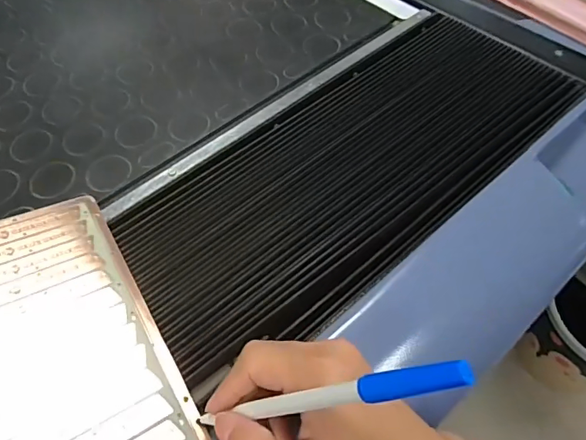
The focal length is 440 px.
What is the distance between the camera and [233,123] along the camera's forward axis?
419mm

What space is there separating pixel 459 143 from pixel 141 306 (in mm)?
298

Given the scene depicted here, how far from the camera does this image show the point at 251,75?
0.456 meters

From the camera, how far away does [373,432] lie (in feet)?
0.777

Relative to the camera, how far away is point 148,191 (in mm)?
376

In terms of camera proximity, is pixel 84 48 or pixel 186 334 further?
pixel 84 48

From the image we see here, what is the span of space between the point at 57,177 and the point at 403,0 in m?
0.438

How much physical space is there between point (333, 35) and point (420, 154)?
18.9 centimetres

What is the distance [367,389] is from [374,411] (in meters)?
0.048

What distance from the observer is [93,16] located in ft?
1.689

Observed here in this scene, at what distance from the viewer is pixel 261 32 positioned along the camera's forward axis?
49.2cm

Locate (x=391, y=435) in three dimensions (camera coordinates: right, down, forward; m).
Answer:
(0.046, 0.104, 0.240)

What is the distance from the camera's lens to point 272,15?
0.508m

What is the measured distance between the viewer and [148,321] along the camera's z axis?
1.028 ft

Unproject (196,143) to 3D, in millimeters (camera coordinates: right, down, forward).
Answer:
(-93, -74, 406)

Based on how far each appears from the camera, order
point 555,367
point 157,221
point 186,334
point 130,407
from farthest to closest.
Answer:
point 555,367
point 157,221
point 186,334
point 130,407

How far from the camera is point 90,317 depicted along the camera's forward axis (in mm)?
307

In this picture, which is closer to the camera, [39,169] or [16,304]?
[16,304]

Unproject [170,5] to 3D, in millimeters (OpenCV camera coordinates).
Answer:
(-158, -276, 525)

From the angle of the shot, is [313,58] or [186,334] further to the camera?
[313,58]

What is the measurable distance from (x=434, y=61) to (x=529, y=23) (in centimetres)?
12.8

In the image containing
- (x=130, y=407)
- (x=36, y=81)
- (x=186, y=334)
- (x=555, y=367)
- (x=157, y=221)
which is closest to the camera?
(x=130, y=407)

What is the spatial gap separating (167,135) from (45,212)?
0.424ft
